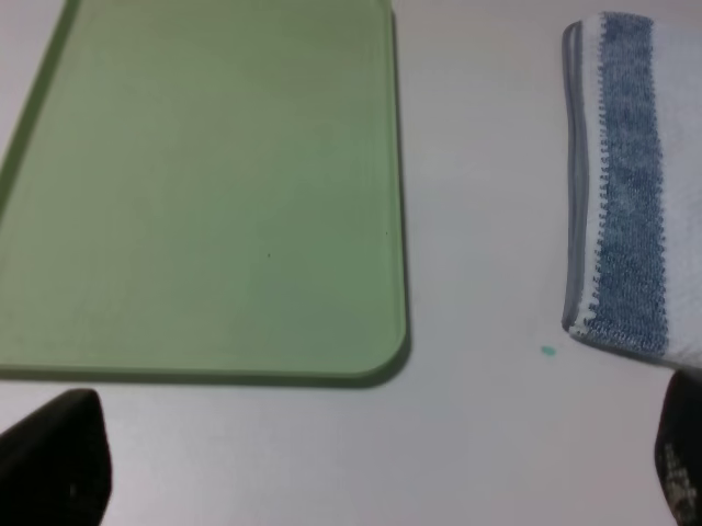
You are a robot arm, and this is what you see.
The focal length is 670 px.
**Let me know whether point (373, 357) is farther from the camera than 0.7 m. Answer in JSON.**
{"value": false}

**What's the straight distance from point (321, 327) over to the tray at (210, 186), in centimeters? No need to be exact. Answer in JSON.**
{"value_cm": 13}

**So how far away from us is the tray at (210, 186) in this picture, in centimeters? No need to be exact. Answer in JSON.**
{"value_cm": 45}

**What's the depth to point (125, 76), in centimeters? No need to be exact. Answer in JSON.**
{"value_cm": 51}

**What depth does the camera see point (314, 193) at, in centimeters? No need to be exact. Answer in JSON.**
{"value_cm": 45}

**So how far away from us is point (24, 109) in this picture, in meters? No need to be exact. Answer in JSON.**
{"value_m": 0.48}

